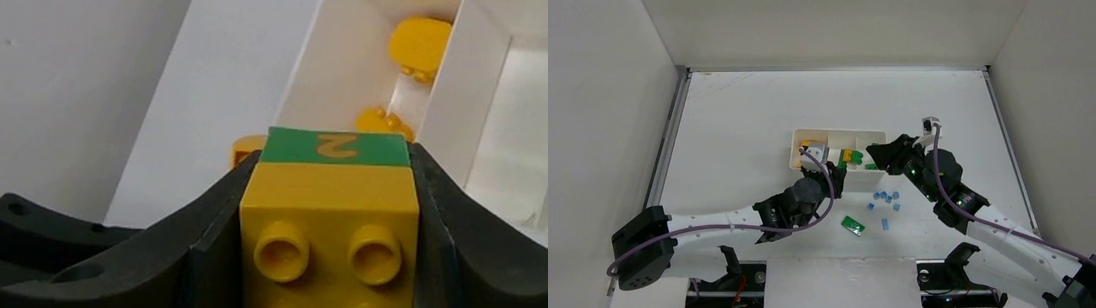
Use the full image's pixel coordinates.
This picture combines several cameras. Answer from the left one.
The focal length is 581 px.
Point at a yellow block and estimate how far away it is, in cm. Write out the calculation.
Pixel: (330, 272)
Edges: (243, 258), (413, 263)
Size in the image = √((413 - 243)² + (263 - 258)²) = 170 px
Actual size ≈ 3.0 cm
Depth = focal length · actual size / size in the image = 581 · 3.0 / 170 = 10.3 cm
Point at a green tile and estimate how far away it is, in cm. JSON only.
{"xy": [328, 146], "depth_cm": 12.3}
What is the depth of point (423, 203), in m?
0.103
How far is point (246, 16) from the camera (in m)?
0.660
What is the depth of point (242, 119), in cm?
59.1
